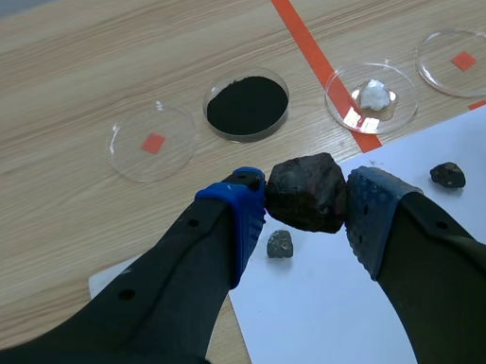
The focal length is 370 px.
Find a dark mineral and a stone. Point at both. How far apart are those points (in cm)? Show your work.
Dark mineral: pixel (305, 191), depth: about 12.9 cm
Stone: pixel (281, 241), depth: about 29.8 cm
Gap in the image plane: about 4.1 cm
Depth gap = 29.8 - 12.9 = 16.9 cm
Total distance = sqrt(gap in the image plane^2 + depth gap^2) = sqrt(4.1^2 + 16.9^2) = 17.4 cm
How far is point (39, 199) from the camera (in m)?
0.36
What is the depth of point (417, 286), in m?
0.10
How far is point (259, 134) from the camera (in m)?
0.36
